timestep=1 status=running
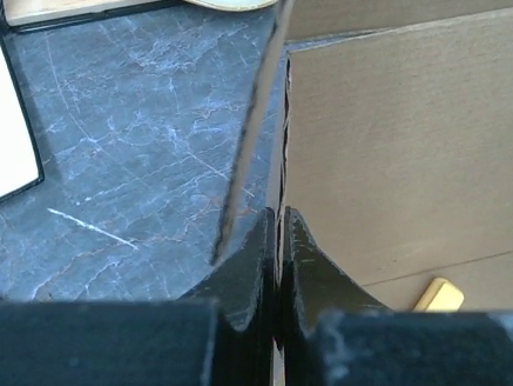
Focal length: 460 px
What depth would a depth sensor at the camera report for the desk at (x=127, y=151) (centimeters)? ~34.3 cm
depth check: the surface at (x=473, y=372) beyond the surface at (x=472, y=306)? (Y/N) N
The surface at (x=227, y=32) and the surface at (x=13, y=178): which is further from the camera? the surface at (x=227, y=32)
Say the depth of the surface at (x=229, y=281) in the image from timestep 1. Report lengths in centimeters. ~9.3 cm
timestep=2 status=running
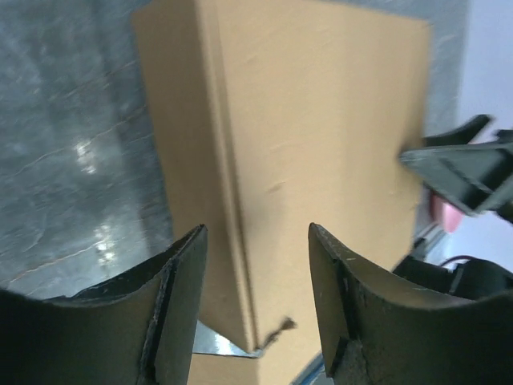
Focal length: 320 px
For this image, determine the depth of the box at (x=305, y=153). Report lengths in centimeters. ~17.9 cm
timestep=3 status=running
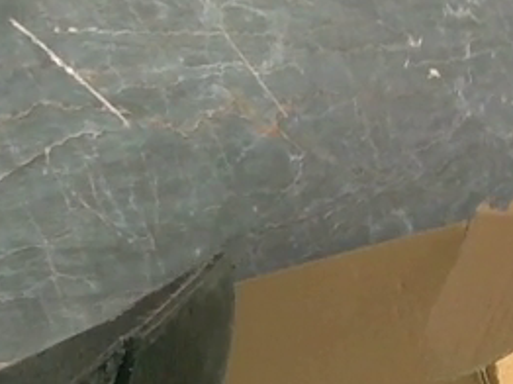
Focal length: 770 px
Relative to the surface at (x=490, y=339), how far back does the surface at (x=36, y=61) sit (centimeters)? ~17.7 cm
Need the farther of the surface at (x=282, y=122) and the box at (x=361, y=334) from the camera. the surface at (x=282, y=122)
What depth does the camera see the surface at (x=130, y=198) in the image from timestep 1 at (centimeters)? ~33.2 cm
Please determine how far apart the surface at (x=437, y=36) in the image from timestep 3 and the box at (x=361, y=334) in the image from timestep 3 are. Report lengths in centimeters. ~29.0 cm
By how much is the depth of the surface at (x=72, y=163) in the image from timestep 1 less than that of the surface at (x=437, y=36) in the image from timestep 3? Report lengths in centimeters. 15.9 cm
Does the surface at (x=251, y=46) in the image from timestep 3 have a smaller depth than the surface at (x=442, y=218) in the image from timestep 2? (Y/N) Y
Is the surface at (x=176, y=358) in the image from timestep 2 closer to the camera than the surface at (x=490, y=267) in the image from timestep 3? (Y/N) Y
